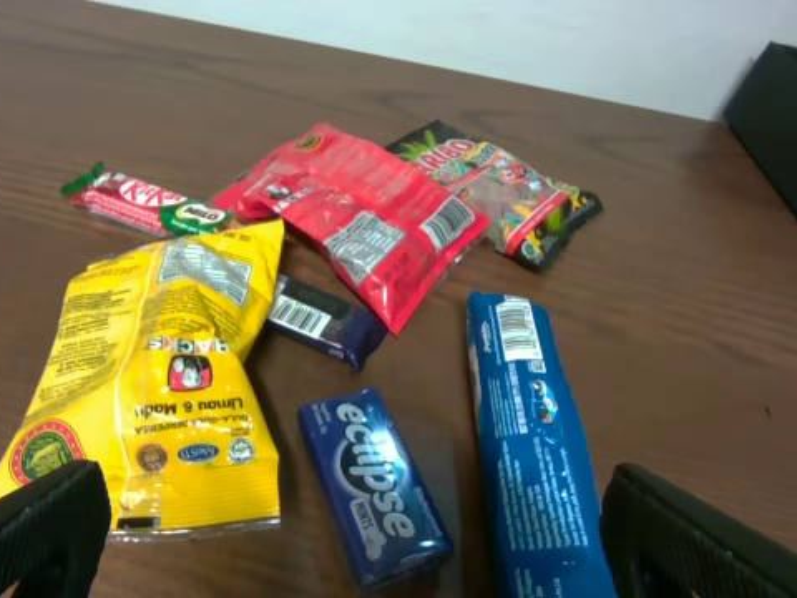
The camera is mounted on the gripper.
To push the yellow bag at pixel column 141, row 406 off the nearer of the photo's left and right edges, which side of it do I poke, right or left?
right
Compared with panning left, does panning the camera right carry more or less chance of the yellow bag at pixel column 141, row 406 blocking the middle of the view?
less
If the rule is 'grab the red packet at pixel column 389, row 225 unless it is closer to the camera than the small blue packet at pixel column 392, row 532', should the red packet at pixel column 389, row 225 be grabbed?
yes
